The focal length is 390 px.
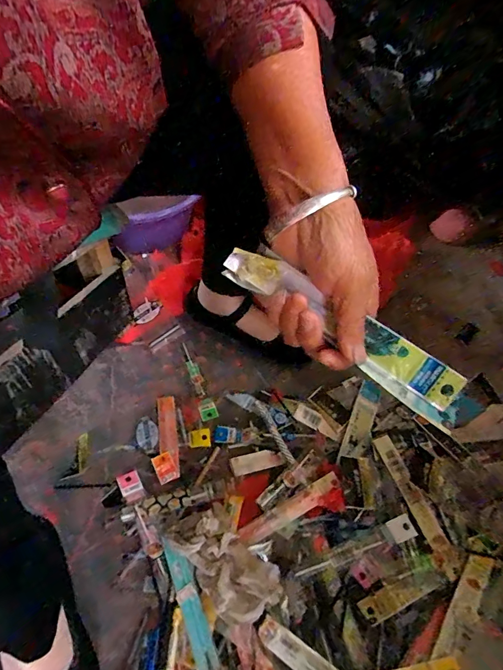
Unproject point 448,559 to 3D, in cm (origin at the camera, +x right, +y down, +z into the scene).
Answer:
(23.2, 26.5, 44.4)

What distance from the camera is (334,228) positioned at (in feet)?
0.741

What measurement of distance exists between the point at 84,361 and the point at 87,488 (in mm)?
170

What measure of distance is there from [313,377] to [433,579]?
11.92 inches

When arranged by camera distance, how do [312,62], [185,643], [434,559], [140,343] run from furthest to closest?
[140,343]
[434,559]
[185,643]
[312,62]

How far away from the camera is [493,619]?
408 millimetres

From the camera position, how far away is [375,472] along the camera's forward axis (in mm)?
497

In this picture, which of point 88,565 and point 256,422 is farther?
point 256,422

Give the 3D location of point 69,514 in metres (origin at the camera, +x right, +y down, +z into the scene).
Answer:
(-0.227, 0.225, 0.475)

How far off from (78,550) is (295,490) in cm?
27.2

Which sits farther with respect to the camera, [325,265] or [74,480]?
[74,480]

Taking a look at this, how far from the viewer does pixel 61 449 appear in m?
0.521

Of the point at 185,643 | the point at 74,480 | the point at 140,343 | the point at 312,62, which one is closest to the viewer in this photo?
the point at 312,62

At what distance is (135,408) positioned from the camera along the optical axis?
574mm

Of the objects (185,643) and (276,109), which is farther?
(185,643)

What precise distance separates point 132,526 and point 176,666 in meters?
0.150

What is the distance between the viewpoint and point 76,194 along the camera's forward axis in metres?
0.214

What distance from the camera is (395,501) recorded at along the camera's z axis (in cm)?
48.0

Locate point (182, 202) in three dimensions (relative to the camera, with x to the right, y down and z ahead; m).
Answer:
(-0.132, -0.252, 0.749)

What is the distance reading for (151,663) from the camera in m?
0.383

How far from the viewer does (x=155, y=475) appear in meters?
0.500

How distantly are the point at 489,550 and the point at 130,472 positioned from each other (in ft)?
1.509

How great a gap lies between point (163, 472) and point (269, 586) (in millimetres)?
191
